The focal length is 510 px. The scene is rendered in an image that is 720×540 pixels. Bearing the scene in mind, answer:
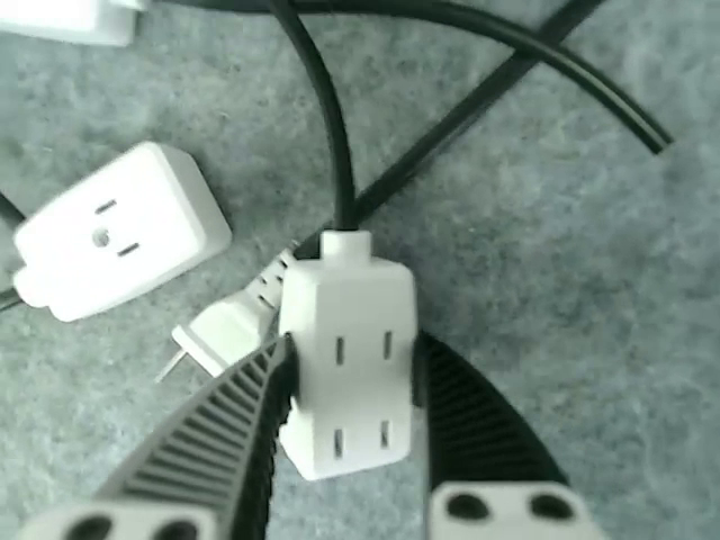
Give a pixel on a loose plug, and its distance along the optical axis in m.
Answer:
(225, 329), 0.126 m

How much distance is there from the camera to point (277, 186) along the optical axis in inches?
4.98

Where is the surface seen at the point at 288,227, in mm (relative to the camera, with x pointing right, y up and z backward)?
(-15, 9, -128)

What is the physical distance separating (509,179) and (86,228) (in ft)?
0.324

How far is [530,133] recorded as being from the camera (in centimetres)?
11.2

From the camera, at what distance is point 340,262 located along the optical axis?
0.353 feet

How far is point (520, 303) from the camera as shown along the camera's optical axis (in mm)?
118

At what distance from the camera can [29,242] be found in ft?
0.411

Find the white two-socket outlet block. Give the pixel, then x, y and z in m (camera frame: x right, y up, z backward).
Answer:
(343, 395), at (-0.001, -0.028, -0.107)

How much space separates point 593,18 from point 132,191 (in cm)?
10.6

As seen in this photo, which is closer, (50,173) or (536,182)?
(536,182)

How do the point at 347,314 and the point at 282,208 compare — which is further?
the point at 282,208

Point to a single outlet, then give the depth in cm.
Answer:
(113, 242), 12.1 cm

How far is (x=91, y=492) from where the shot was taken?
158 mm

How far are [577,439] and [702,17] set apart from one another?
0.093 metres

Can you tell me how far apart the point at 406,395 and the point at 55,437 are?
11.6 cm

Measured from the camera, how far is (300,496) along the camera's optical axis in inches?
5.50

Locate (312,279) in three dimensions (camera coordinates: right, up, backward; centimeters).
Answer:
(-0.8, -0.3, -10.4)

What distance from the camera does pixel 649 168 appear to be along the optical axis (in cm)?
10.8
